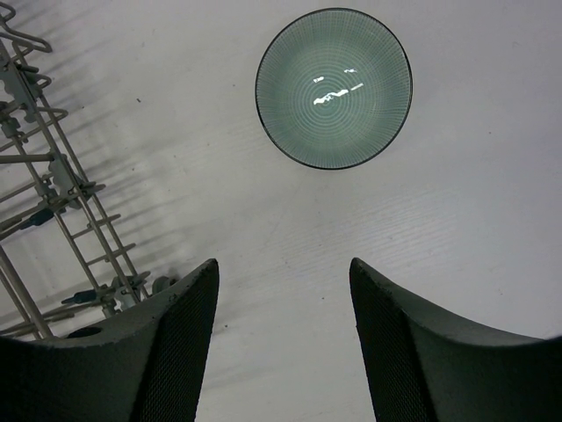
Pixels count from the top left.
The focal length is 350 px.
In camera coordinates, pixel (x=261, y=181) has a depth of 32.1 centimetres.
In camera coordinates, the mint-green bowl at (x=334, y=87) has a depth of 28.8 centimetres.
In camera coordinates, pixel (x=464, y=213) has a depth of 30.8 centimetres.
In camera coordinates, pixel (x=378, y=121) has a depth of 27.4 centimetres.
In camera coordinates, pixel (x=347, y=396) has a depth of 35.6 centimetres.
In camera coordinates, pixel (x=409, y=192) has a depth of 30.9 centimetres.
